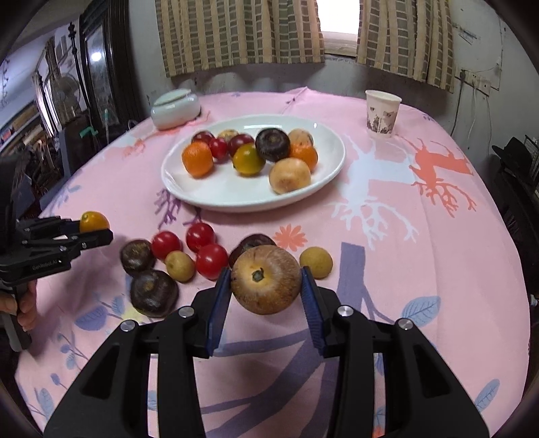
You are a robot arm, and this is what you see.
A sideways reach starts at the brown round fruit near (266, 279) and ends at the paper cup near (383, 113). Which image direction is that, right or left?
right
To set a cup at the far left of the pair in the image, next to which object should it go, the brown round fruit near (266, 279) or the paper cup near (383, 113)?
the brown round fruit
